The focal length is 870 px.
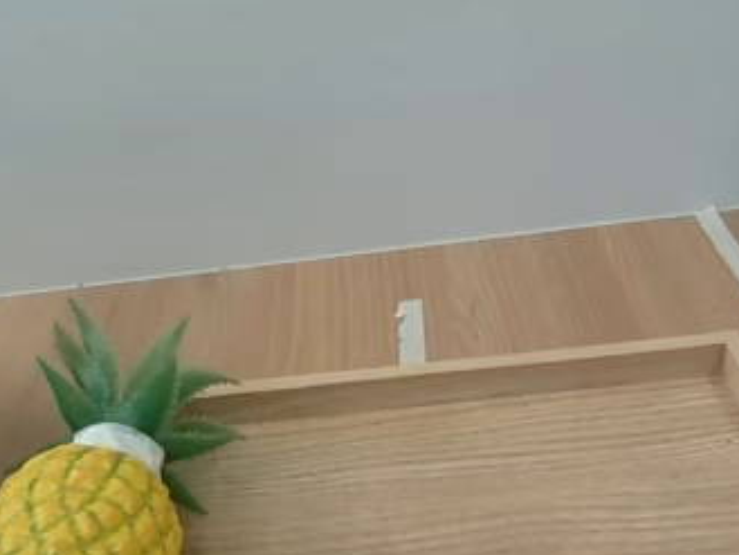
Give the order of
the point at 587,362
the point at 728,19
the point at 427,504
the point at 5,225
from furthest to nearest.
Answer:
the point at 5,225 → the point at 728,19 → the point at 587,362 → the point at 427,504

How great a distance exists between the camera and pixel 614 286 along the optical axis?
0.420 m

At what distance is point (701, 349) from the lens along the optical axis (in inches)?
12.89

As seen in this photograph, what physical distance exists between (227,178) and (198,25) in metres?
0.078

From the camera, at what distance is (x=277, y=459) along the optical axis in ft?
1.073

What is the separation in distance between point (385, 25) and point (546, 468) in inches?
9.08

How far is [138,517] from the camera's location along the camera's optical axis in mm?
240

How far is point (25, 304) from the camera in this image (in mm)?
494

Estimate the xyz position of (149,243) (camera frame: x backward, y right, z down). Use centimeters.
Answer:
(-48.9, -12.0, -1.7)

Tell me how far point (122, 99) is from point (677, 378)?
296 millimetres

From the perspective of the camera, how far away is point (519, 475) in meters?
0.300

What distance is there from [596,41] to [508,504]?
24.5 centimetres

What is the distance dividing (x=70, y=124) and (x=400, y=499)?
27.1cm

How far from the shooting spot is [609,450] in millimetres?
303

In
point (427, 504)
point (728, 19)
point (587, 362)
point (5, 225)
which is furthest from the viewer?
point (5, 225)

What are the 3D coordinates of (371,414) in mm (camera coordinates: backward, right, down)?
(-343, 1, 55)

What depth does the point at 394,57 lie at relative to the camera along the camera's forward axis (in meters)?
0.435

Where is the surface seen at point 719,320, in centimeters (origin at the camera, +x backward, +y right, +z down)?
(-38.0, 15.6, 1.9)

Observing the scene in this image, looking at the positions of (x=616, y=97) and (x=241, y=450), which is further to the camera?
(x=616, y=97)

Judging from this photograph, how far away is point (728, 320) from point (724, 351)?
0.193 feet

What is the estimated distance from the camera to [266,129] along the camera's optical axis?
0.454 meters

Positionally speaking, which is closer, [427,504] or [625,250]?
[427,504]

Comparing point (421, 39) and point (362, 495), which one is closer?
point (362, 495)
